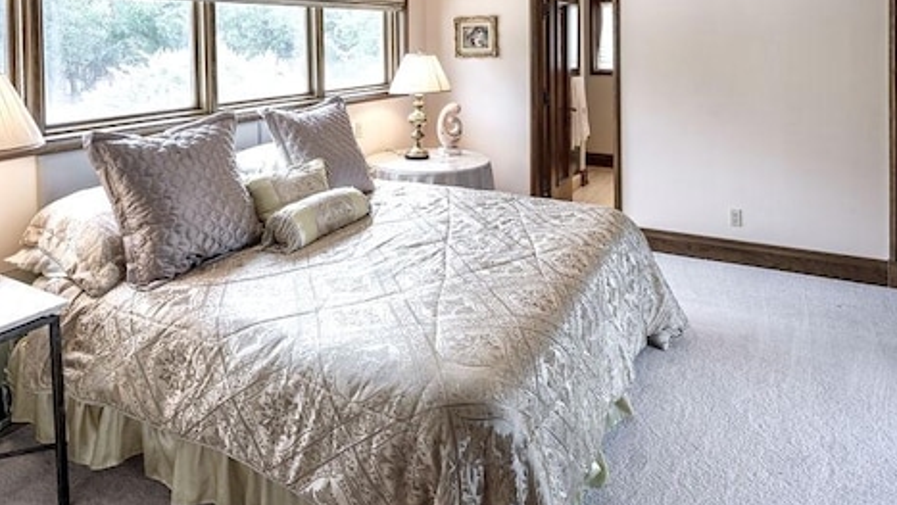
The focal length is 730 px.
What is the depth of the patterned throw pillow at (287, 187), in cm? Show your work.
Edges: (252, 200), (326, 171)
Real size ≈ 34.8 cm
Size in the image = √((326 − 252)² + (200 − 171)²) = 79 px
Distance from the camera = focal length × real size / size in the image = 730 × 34.8 / 79 = 321.6 cm
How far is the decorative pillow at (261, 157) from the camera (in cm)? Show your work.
Edges: (237, 167), (283, 155)
Real size ≈ 23.0 cm
Size in the image = √((283 − 237)² + (167 − 155)²) = 48 px
Distance from the camera = focal length × real size / size in the image = 730 × 23.0 / 48 = 349.8 cm
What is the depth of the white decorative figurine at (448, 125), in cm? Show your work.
Edges: (449, 101), (449, 156)
Real size ≈ 38.4 cm
Size in the image = 156 − 101 = 55 px
Distance from the camera = focal length × real size / size in the image = 730 × 38.4 / 55 = 509.7 cm
